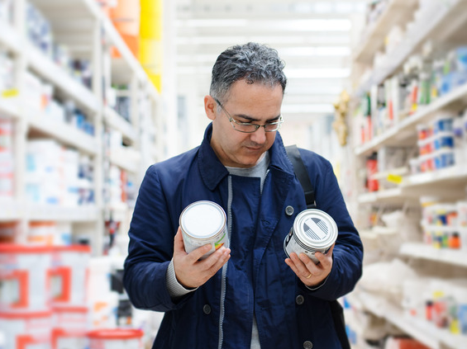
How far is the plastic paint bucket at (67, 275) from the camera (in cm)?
195.1
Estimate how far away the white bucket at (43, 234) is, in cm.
236.7
